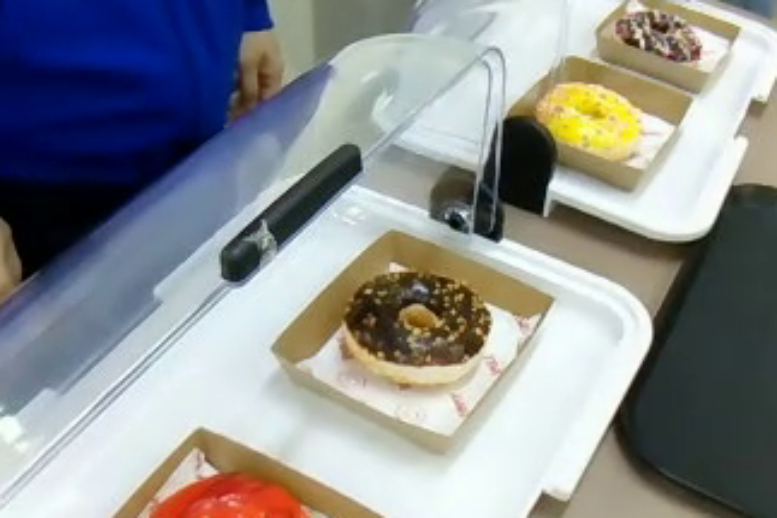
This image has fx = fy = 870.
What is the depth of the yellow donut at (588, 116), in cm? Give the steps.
Actual size: about 9.5 cm
Edges: (537, 104), (642, 133)
Size in the image = sqrt((642 - 537)^2 + (133 - 104)^2) = 109 px
Depth = focal length * actual size / size in the image = 870 * 9.5 / 109 = 75.8 cm
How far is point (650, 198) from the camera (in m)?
0.69
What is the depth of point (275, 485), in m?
0.47
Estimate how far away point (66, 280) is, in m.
0.38
